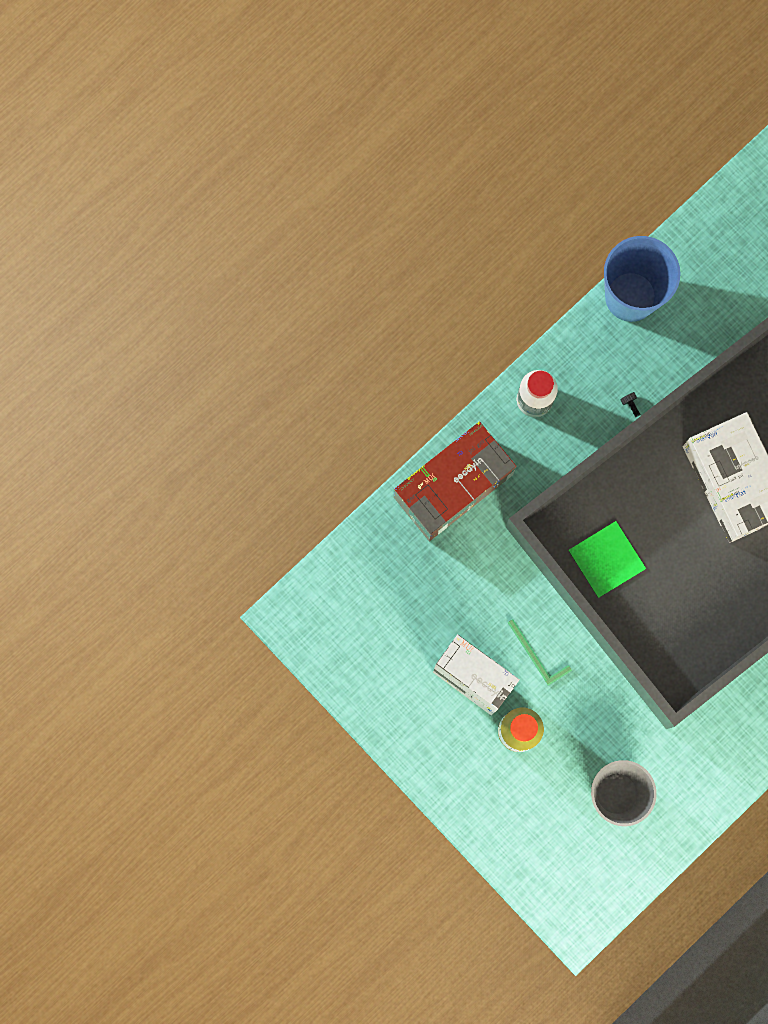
- depth to the hex key at <535, 658>: 2.50m
- the box at <454, 481> depth: 2.46m
- range to the cup at <623, 793>: 2.48m
- nearer the camera, the spot at <203, 146> or the tile at <607, 559>: the tile at <607, 559>
- the spot at <240, 223> vs the spot at <674, 640> nearer: the spot at <674, 640>
- measured distance the tile at <607, 559> to the hex key at <535, 658>: 0.14m
- the spot at <614, 282> z-depth: 2.56m
